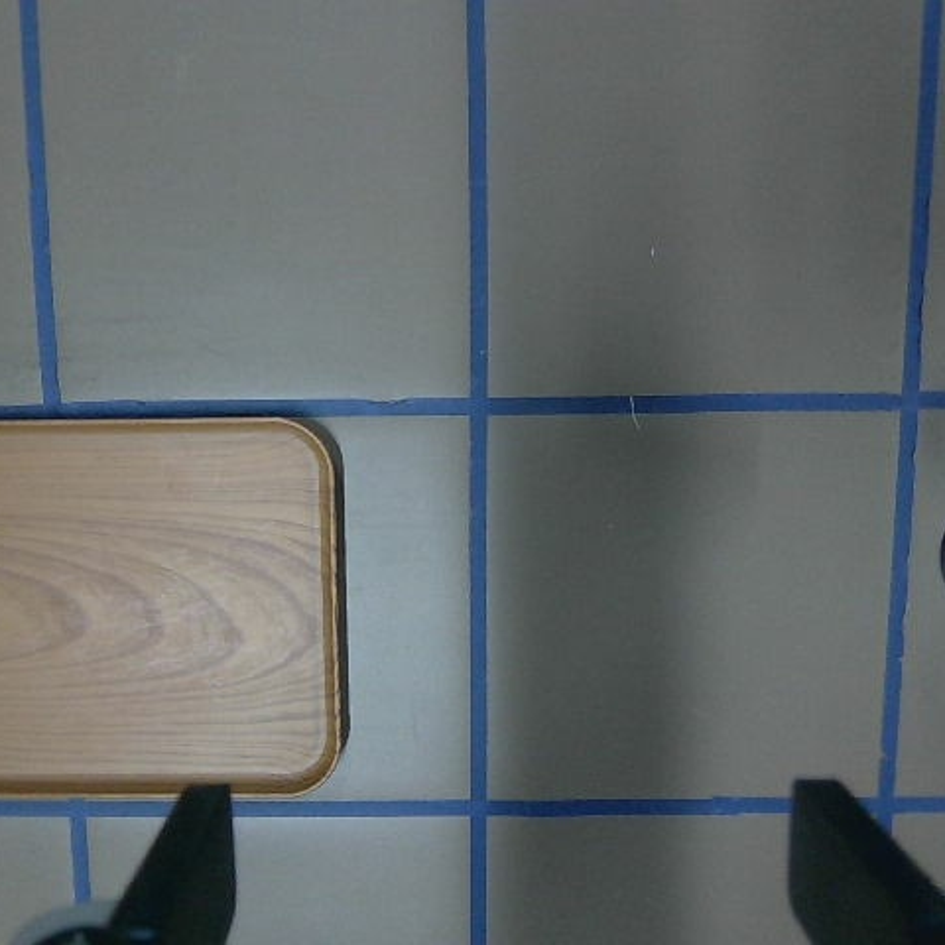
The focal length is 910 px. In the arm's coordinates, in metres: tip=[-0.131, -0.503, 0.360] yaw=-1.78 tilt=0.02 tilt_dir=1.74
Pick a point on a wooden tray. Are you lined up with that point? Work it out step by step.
Wooden tray: pixel (60, 605)
Going straight down, the gripper lands at: (471, 502)
Gap right in the image ≈ -0.241 m
Gap up in the image ≈ -0.060 m
Image right, in the arm's axes = (cos(yaw), sin(yaw)) = (cos(-1.78), sin(-1.78)) = (-0.208, -0.978)
Image up, in the arm's axes = (-sin(yaw), cos(yaw)) = (0.978, -0.208)
Move = gap right * image right + gap up * image up = -0.241 * (-0.208, -0.978) + (-0.060) * (0.978, -0.208) = (-0.009, 0.248) m
New position = tip + move = (-0.131, -0.503) + (-0.009, 0.248) = (-0.140, -0.255) m
Length of the move = sqrt((-0.009)^2 + 0.248^2) = 0.248 m
Lined up (within 0.02 m)? 0.248 >= 0.02, so no
